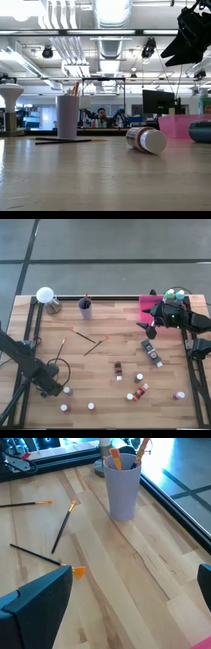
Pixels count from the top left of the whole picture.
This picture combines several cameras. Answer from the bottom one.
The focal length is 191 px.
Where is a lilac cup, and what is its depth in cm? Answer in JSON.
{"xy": [122, 488], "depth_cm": 37.8}
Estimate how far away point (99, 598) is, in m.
0.32
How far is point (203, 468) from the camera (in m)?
2.38
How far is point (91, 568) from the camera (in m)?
0.36
